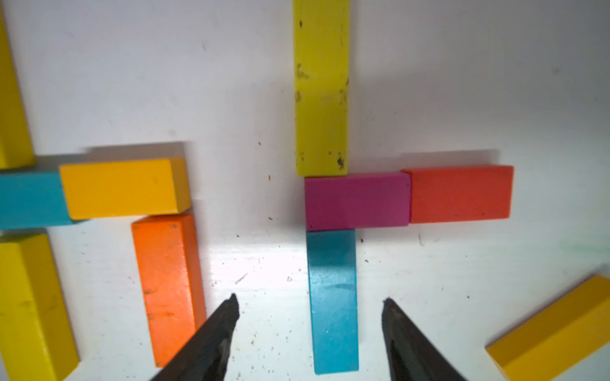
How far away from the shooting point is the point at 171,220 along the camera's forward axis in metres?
0.12

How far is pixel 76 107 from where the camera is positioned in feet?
0.40

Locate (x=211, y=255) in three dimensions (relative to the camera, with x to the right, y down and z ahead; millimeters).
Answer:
(-60, 40, 138)

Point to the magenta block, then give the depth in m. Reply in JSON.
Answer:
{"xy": [357, 201], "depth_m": 0.122}

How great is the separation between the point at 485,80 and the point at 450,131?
0.03m

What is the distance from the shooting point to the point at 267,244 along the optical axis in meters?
0.14

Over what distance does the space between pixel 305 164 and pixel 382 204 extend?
4.9 cm

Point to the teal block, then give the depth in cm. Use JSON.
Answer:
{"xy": [333, 297], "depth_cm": 13.1}

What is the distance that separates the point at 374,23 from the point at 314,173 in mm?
85

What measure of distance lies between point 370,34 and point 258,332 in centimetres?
19.0

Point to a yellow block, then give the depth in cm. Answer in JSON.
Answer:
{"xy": [322, 85], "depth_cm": 11.2}

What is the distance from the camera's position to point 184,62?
0.390ft

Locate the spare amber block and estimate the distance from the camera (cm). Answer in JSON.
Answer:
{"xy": [555, 330], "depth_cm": 13.8}

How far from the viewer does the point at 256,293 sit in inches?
5.66

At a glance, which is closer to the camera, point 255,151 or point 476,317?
point 255,151

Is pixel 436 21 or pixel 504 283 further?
pixel 504 283

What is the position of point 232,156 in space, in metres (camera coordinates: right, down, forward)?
(-0.043, -0.018, 0.128)

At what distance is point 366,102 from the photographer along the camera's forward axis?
0.416ft

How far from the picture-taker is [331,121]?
0.377ft

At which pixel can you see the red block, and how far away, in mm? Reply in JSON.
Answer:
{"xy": [460, 194], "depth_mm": 122}

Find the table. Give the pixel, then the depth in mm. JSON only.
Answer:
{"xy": [98, 82], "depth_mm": 119}

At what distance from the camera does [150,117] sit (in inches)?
4.84
